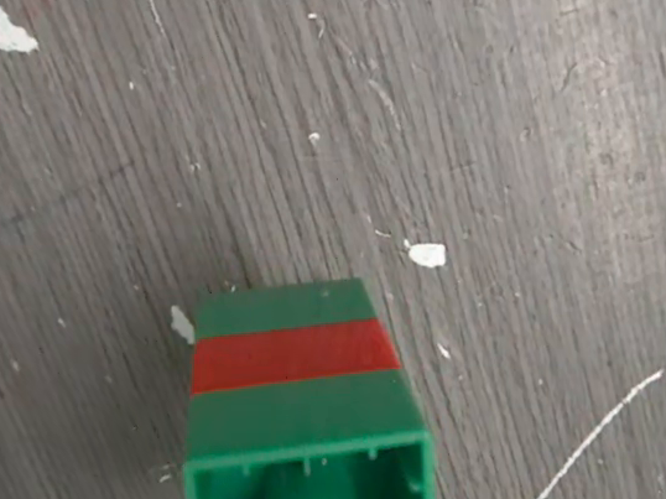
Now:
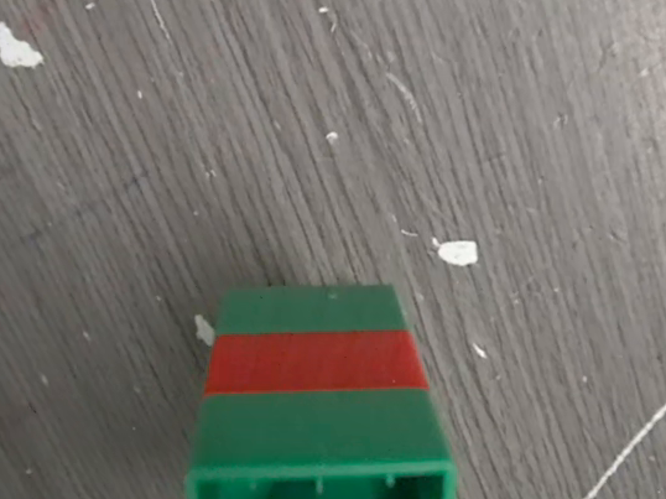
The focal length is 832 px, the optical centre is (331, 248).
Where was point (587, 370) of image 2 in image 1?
[543, 373]
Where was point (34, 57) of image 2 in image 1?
[29, 43]
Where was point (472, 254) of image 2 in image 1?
[440, 257]
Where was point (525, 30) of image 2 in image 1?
[497, 47]
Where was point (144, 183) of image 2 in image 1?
[130, 173]
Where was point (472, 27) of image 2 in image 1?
[449, 41]
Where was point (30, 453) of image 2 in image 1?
out of view
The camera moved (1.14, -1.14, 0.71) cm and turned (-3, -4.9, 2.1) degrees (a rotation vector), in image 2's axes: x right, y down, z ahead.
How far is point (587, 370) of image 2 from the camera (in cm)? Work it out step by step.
In image 1: (543, 373)
Lens distortion: small, but non-square pixels can throw off triangulation
Depth ≈ 20.5 cm
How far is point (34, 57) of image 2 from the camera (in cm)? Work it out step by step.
In image 1: (29, 43)
Lens distortion: small, but non-square pixels can throw off triangulation
Depth ≈ 17.5 cm
